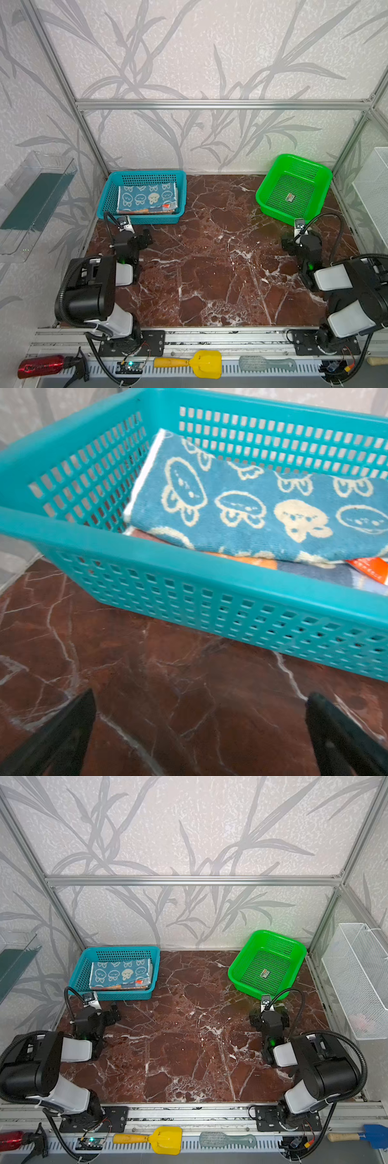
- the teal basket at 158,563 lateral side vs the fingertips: left
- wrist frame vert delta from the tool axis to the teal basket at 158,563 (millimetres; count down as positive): -57
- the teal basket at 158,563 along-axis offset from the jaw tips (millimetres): 15
